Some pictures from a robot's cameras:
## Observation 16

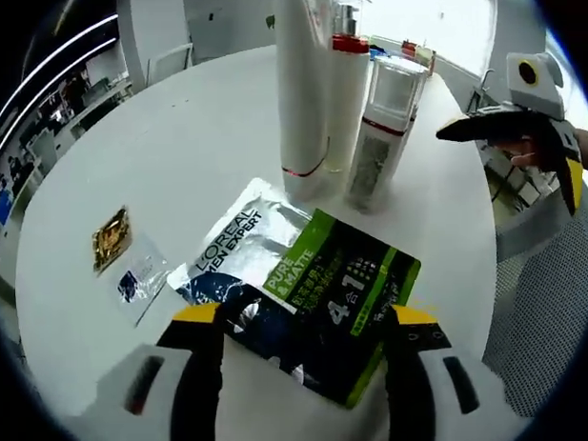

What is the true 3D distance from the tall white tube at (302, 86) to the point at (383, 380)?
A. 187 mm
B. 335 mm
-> A
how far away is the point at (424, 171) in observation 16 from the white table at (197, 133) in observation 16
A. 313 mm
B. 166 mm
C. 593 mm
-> A
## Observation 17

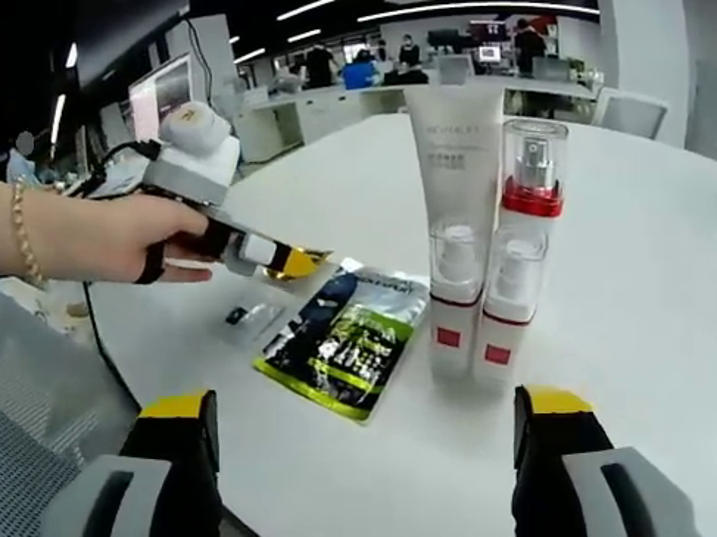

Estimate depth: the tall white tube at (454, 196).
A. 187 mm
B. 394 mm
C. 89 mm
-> A
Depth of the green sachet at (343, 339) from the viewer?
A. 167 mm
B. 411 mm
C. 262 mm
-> C
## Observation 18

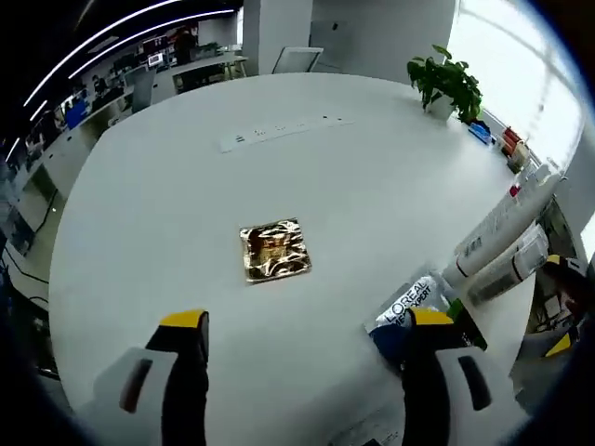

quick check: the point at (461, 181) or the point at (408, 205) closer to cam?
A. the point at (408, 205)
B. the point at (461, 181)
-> A
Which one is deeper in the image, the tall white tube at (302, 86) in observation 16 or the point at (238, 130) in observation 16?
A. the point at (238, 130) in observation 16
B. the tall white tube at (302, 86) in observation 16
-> A
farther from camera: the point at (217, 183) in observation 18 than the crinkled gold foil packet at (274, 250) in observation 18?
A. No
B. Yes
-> B
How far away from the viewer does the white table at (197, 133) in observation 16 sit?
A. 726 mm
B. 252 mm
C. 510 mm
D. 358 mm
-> B
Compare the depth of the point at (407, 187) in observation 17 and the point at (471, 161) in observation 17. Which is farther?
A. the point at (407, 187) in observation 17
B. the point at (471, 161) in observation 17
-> A
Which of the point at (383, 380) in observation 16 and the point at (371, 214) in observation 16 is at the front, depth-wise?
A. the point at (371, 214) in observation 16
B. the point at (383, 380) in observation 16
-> B
